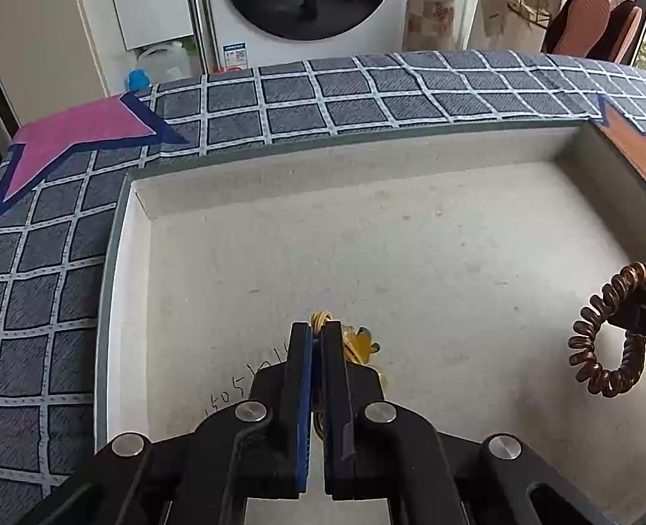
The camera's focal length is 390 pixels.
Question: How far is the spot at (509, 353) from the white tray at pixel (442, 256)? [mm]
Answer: Roughly 58 mm.

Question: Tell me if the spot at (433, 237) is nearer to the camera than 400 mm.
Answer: Yes.

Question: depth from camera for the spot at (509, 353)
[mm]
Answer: Roughly 157 mm.

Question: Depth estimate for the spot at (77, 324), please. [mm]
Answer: Roughly 167 mm.

